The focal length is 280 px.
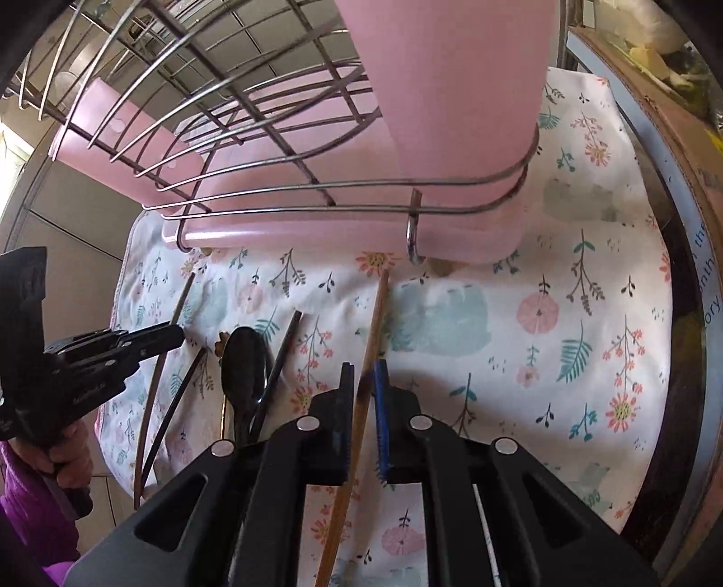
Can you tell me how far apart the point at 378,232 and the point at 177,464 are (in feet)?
0.76

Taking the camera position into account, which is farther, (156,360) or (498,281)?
(156,360)

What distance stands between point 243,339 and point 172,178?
0.417 feet

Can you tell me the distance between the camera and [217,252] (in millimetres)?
200

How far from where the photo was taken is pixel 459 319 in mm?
130

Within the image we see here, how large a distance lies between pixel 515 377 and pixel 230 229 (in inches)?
6.98

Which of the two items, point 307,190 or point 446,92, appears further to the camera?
point 307,190

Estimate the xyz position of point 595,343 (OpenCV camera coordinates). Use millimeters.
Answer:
(117, 23, 102)

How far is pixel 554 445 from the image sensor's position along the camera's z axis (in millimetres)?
96

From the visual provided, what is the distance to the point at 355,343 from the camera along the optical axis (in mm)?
142

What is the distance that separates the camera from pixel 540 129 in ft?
0.45

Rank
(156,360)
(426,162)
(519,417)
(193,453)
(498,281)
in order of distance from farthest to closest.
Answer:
(156,360) > (193,453) > (498,281) > (519,417) > (426,162)

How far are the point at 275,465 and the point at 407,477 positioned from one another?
37mm

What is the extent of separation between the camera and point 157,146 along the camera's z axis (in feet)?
0.43

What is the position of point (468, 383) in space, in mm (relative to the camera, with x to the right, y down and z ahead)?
(49, 40, 120)

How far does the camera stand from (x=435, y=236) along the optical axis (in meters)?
0.11

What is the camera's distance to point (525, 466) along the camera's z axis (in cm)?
5.6
